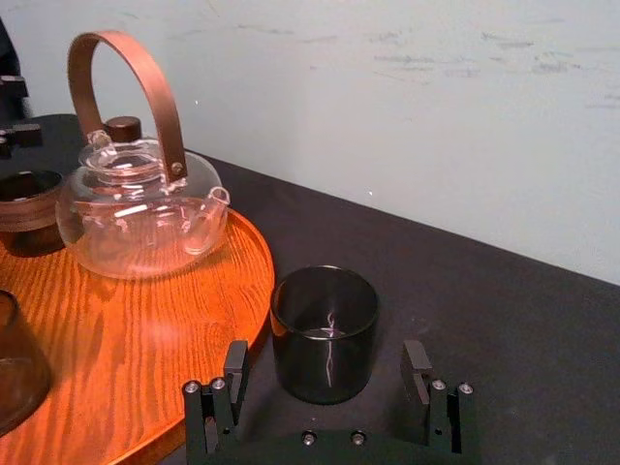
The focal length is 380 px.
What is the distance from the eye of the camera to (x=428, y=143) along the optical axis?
395mm

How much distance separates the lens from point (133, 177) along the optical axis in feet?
0.98

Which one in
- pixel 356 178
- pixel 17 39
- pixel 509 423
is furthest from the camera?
pixel 17 39

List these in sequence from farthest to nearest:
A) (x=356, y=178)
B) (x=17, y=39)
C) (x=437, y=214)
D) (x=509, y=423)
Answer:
(x=17, y=39)
(x=356, y=178)
(x=437, y=214)
(x=509, y=423)

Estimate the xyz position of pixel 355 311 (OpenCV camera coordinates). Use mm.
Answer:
(30, 50, 264)

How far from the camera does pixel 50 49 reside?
2.413ft

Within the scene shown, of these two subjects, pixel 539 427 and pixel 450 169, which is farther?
pixel 450 169

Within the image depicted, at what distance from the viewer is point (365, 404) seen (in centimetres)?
23.8

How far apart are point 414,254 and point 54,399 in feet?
1.01

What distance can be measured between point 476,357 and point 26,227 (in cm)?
38.8

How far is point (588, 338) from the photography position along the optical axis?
0.29m

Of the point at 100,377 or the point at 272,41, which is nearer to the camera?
the point at 100,377

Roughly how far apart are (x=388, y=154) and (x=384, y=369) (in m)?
0.25

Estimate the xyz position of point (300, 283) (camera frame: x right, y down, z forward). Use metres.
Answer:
(-0.008, 0.031, 0.260)

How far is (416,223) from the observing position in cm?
43.0

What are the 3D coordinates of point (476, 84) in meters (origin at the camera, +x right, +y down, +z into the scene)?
(0.150, -0.141, 0.347)

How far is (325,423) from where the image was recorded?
0.746 ft

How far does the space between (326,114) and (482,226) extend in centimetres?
21.5

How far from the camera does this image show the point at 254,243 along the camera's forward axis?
380 mm

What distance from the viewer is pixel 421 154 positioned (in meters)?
0.40

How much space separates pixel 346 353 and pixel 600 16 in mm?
310

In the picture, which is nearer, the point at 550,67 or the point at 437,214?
the point at 550,67

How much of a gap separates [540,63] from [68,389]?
1.404ft
